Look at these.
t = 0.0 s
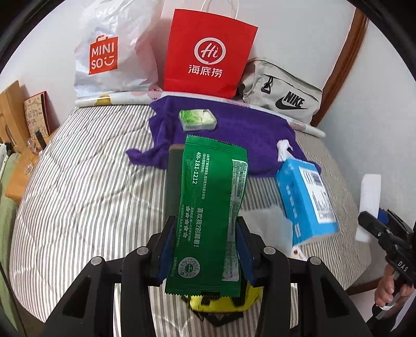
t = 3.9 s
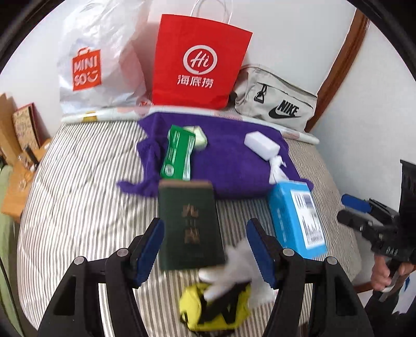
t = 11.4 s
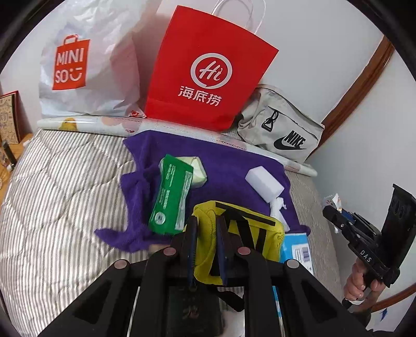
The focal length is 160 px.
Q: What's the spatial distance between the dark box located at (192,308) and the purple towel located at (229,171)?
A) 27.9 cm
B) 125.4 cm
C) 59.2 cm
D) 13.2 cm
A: A) 27.9 cm
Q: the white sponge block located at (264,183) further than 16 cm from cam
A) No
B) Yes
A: B) Yes
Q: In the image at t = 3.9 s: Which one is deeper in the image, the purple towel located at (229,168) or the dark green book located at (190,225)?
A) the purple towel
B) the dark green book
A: A) the purple towel
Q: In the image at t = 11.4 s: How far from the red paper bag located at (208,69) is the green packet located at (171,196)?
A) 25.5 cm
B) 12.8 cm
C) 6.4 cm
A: A) 25.5 cm
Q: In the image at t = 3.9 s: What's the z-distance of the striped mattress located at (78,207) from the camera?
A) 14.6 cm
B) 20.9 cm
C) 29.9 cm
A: B) 20.9 cm
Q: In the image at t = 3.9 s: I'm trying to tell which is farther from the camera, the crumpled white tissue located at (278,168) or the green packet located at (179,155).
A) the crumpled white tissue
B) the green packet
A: A) the crumpled white tissue
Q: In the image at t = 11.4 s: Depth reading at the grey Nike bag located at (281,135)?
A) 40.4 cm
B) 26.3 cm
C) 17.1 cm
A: A) 40.4 cm
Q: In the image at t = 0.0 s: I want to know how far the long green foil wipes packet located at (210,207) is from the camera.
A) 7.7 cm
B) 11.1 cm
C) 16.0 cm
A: B) 11.1 cm
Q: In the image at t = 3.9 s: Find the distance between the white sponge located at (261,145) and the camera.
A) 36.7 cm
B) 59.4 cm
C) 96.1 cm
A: A) 36.7 cm
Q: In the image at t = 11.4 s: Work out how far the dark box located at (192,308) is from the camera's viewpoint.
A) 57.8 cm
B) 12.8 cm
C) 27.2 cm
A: B) 12.8 cm
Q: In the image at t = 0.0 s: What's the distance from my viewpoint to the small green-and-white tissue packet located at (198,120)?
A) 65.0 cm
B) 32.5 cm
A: B) 32.5 cm
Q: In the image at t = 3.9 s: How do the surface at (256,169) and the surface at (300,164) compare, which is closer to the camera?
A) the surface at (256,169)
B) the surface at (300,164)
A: A) the surface at (256,169)
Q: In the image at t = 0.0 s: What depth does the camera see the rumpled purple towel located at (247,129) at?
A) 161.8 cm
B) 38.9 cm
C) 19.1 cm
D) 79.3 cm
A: B) 38.9 cm
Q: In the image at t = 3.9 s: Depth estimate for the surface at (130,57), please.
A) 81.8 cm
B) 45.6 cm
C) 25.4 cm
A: C) 25.4 cm
